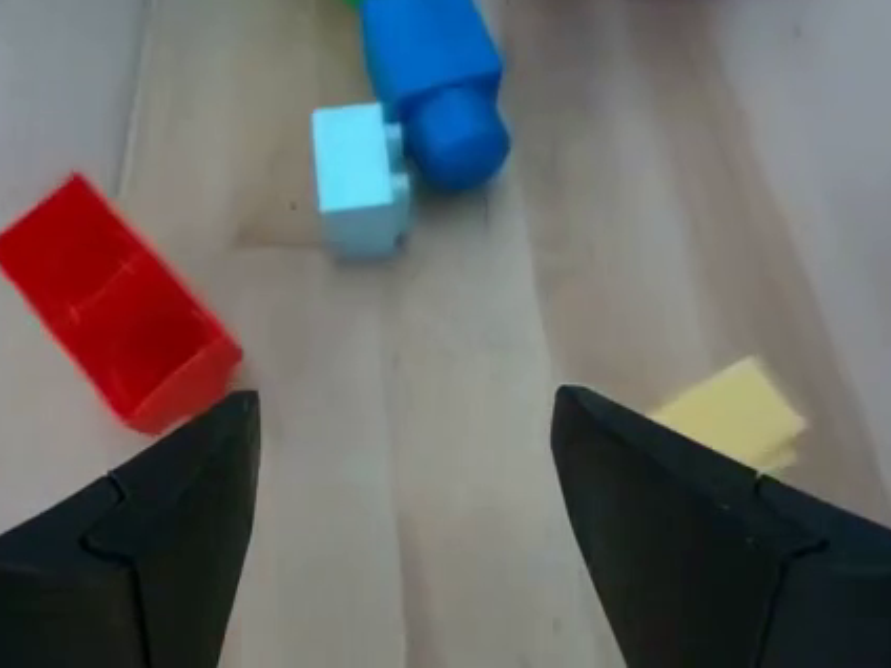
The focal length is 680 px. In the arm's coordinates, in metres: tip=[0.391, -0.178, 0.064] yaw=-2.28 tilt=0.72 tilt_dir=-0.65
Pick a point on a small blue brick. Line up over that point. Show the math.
Small blue brick: pixel (433, 59)
Spot straight below the gripper: (402, 472)
Error right in the image ≈ 0.012 m
Error up in the image ≈ 0.108 m
Image right, in the arm's axes = (cos(yaw), sin(yaw)) = (cos(-2.28), sin(-2.28)) = (-0.651, -0.759)
Image up, in the arm's axes = (-sin(yaw), cos(yaw)) = (0.759, -0.651)
Move = error right × image right + error up × image up = 0.012 × (-0.651, -0.759) + 0.108 × (0.759, -0.651) = (0.074, -0.079) m
Goal = tip + move = (0.391, -0.178) + (0.074, -0.079) = (0.465, -0.257) m
Length of the move = √(0.074² + (-0.079)²) = 0.108 m
Lined up before the move (within 0.02 m)? 0.108 ≥ 0.02, so no
